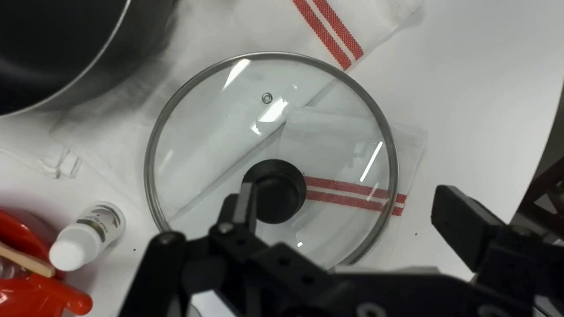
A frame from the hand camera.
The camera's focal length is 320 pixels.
(1) which one is more distant the lid located at (271, 106) or the black knob
Solution: the lid
(2) the white bottle, width
Solution: 35 mm
(3) Estimate the distance from the camera to the pot located at (77, 43).
Solution: 292 mm
